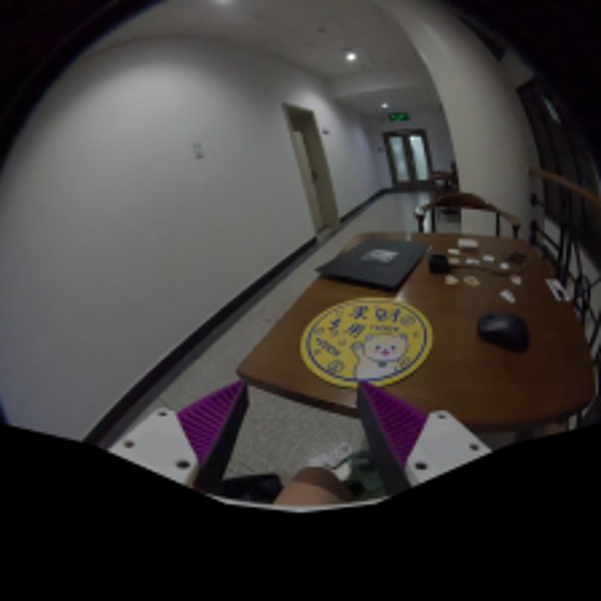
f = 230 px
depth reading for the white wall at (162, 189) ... 1.3m
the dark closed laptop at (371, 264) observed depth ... 0.6m
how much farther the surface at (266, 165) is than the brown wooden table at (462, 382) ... 2.0m
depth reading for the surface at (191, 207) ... 1.6m
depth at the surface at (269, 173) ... 2.3m
